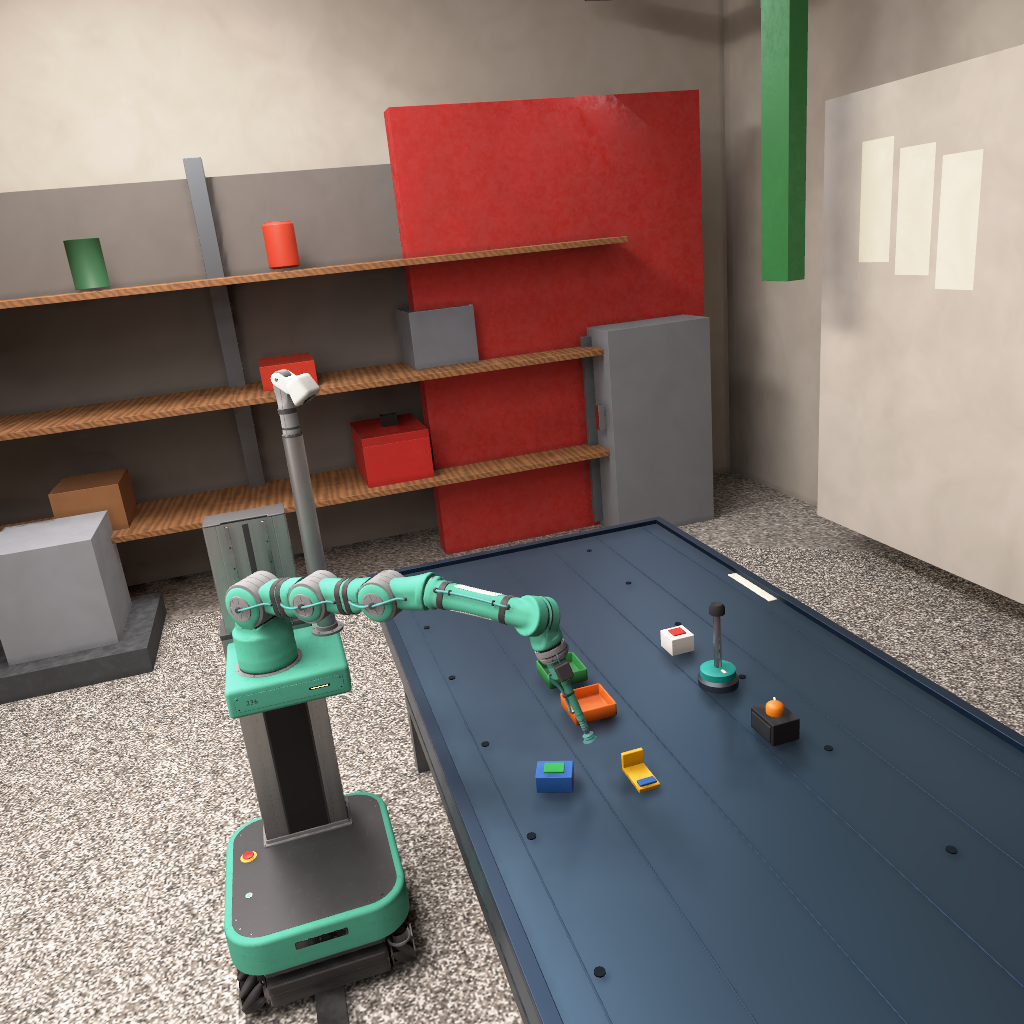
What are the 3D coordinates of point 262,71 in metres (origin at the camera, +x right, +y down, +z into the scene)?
(-1.492, -2.634, 4.945)

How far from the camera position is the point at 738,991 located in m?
1.289

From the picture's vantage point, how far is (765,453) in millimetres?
6142

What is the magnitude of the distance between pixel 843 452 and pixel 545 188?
92.52 inches

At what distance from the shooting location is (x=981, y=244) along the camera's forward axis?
3.504 m

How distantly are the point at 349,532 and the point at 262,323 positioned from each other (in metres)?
1.486

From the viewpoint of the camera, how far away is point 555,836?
65.41 inches

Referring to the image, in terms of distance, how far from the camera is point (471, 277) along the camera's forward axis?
502.8 cm

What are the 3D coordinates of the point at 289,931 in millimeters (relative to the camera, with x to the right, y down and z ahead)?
(-588, 1108, 2185)

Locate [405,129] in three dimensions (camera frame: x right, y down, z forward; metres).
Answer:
(-0.604, -2.170, 4.692)

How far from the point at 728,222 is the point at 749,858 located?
540.9 cm

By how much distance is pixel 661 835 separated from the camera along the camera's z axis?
1.635 meters

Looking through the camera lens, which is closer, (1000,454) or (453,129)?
(1000,454)

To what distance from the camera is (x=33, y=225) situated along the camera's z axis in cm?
466.3

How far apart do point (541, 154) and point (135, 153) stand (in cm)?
239.4

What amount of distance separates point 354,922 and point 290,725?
566mm

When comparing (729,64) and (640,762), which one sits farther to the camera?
(729,64)

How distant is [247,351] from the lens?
517.9 cm

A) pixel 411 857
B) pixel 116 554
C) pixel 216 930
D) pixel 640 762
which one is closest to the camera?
pixel 640 762

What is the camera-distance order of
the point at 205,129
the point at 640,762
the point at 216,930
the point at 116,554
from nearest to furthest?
1. the point at 640,762
2. the point at 216,930
3. the point at 116,554
4. the point at 205,129

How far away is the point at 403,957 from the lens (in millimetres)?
2317

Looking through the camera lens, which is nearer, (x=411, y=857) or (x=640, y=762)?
(x=640, y=762)

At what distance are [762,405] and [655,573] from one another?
3608mm
